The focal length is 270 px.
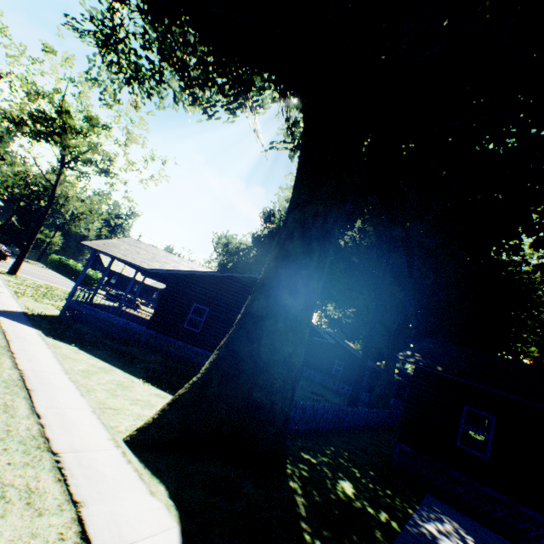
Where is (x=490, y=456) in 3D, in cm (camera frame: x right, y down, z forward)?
(821, 690, 1020)

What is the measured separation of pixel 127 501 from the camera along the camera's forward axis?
4352 millimetres

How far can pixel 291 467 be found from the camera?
26.5 feet

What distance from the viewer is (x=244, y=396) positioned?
24.6 feet

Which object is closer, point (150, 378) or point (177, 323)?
point (150, 378)

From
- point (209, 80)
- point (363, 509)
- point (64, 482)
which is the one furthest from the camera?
point (209, 80)

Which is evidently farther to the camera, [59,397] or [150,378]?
[150,378]

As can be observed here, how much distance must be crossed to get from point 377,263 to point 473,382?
550 inches

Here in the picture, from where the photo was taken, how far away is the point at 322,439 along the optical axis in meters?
12.1

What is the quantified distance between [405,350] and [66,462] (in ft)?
43.9

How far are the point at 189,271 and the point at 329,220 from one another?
35.0 ft

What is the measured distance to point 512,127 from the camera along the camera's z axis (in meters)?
12.5

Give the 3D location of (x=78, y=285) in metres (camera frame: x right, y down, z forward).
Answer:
(-11.91, 0.81, 16.75)

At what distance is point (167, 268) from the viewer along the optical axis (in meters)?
18.6

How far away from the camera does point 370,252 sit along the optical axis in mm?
22609

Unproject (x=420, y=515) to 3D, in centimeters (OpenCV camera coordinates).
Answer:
(445, 730, 816)

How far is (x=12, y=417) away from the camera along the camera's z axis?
5273 millimetres

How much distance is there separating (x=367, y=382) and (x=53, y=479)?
36.5 metres

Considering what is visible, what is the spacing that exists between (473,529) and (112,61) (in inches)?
1314

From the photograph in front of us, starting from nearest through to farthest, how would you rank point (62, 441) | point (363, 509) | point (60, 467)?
point (60, 467) < point (62, 441) < point (363, 509)

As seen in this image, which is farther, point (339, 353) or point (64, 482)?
point (339, 353)

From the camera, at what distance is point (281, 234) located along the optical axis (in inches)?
364

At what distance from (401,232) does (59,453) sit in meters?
17.0
